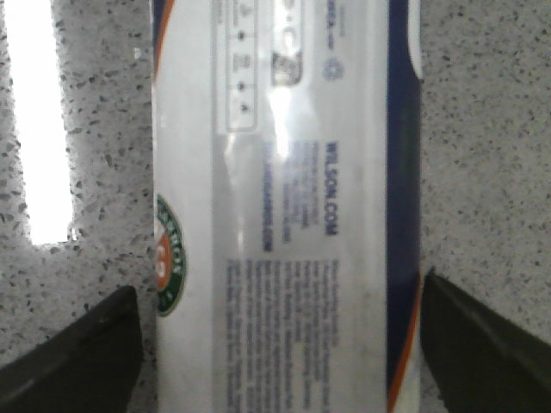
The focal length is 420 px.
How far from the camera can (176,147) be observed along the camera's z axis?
0.090 meters

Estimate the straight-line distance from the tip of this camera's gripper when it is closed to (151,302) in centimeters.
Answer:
5.8

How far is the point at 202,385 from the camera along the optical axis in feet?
0.296

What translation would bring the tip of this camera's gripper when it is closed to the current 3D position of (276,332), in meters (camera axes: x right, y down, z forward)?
(-0.002, -0.004, -0.029)

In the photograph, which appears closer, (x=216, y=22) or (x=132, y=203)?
(x=216, y=22)

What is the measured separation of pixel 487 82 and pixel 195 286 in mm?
163

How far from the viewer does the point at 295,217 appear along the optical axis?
8.7 centimetres

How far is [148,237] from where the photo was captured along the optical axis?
15.0 centimetres

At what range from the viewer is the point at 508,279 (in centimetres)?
19.5

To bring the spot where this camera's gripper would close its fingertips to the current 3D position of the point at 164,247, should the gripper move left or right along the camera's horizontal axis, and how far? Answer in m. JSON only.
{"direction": "left", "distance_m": 0.027}

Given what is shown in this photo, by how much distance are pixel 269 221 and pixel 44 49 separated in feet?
0.340

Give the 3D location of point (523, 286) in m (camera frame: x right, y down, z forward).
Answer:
(0.116, 0.042, 0.198)

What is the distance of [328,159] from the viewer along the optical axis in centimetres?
8.8

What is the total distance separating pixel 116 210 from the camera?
14.6 cm

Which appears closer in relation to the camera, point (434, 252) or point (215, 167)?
point (215, 167)

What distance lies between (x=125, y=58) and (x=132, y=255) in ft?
0.223

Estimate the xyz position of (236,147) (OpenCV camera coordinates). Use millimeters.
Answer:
(-7, -10, 86)

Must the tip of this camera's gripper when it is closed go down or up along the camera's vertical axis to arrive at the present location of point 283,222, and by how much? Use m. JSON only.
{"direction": "up", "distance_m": 0.027}

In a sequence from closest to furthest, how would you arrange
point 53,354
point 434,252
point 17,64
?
point 53,354 < point 17,64 < point 434,252

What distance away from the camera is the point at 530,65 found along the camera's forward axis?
7.62 inches

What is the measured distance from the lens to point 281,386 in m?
0.088

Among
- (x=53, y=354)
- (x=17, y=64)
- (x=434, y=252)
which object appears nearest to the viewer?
(x=53, y=354)

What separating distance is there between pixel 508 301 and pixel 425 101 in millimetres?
100

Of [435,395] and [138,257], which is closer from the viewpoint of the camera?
[138,257]

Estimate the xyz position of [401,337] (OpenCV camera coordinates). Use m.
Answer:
(0.029, 0.031, 0.095)

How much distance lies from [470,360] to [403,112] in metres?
0.054
